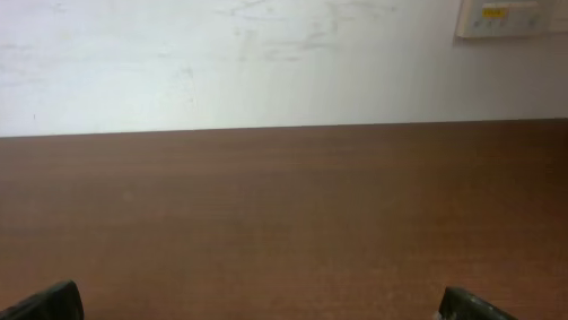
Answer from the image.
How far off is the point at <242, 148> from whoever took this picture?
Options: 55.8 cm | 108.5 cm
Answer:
55.8 cm
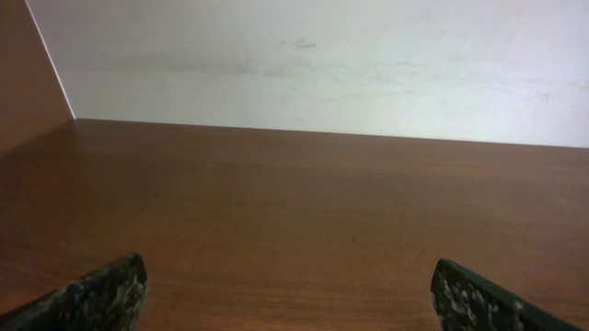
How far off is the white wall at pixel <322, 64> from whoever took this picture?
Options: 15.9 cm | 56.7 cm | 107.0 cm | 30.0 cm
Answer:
56.7 cm
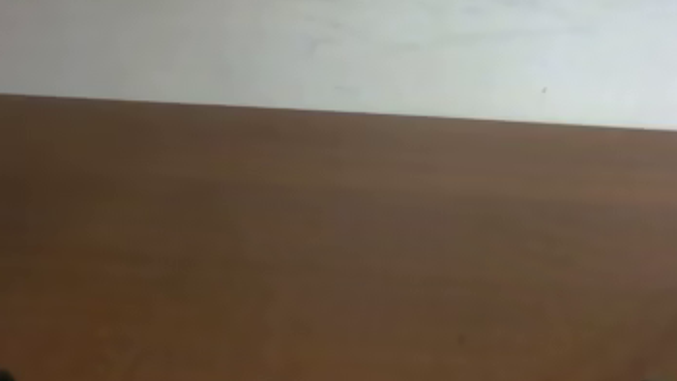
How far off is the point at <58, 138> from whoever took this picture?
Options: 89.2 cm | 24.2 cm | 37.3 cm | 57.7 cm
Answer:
57.7 cm
